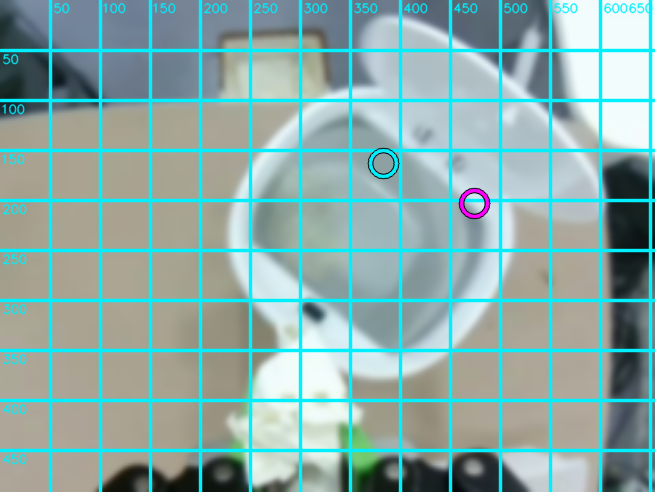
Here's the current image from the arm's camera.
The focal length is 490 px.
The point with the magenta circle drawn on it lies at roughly 10 inches from the camera.
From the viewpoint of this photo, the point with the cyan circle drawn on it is 12 inches away.
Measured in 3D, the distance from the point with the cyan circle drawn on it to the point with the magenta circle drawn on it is 3 inches.
